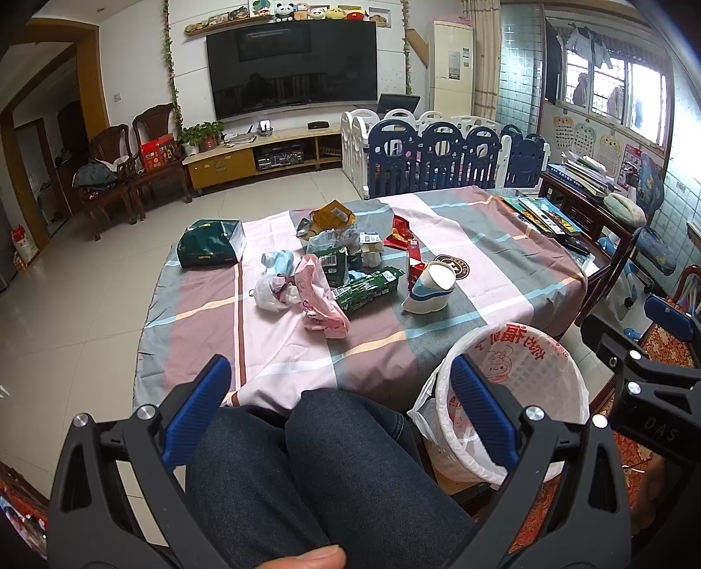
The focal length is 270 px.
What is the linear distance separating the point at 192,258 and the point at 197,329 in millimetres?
208

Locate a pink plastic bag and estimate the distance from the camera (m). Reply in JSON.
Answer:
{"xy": [322, 302], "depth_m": 0.391}

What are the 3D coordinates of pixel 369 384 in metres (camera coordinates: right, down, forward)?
(0.043, 0.149, 0.366)

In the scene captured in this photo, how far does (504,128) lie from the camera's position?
87.90 inches

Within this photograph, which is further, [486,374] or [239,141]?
[239,141]

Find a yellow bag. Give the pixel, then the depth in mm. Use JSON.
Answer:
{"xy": [331, 215], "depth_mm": 550}

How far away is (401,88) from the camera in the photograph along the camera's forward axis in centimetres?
237.9

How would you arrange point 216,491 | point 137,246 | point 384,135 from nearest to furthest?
point 216,491
point 384,135
point 137,246

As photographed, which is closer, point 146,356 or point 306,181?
point 146,356

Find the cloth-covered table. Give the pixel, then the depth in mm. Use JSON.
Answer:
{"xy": [504, 245], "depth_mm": 577}

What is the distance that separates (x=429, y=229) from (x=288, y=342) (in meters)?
0.46

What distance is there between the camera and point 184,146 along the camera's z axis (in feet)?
6.49

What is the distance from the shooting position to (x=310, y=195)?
202.1 cm

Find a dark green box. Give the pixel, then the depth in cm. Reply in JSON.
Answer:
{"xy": [210, 245], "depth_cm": 56.1}

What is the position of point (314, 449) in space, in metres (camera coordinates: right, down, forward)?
(-0.025, 0.170, 0.234)

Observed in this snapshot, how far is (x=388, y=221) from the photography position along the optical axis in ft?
2.28

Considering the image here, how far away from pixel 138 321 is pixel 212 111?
2121 millimetres

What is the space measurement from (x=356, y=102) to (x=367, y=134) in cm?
123.7

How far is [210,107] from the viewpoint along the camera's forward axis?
6.702 ft

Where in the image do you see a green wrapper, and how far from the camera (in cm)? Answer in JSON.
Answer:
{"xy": [368, 287], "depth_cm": 45.2}

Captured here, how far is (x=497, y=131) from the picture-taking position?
227.9 centimetres

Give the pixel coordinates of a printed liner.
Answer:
(517, 394)

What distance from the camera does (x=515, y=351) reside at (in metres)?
0.41
